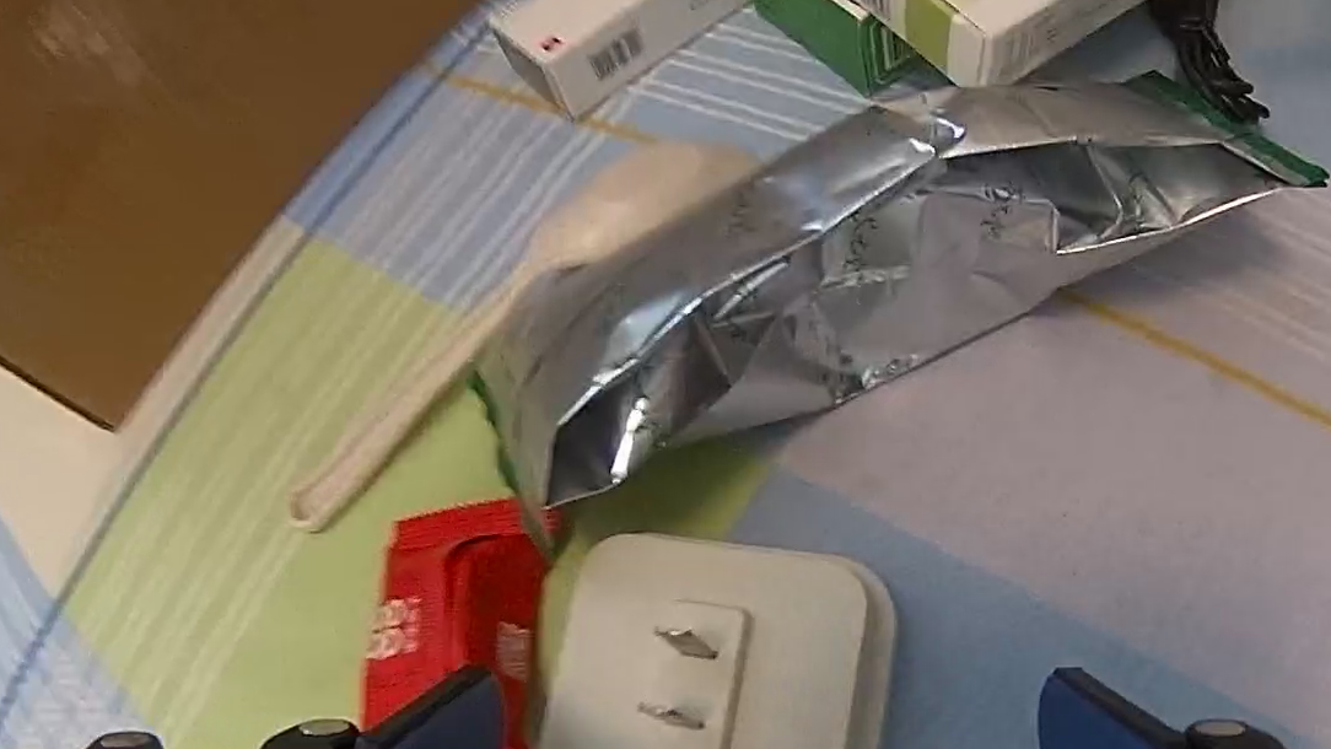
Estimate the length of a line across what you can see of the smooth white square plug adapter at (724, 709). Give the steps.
True size ≈ 6.3 cm
Edges: (539, 687), (882, 729)
Size in the image = √((882 − 539)² + (729 − 687)²) = 346 px
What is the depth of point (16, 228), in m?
0.174
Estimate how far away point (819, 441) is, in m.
0.204
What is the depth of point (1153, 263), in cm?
20.9
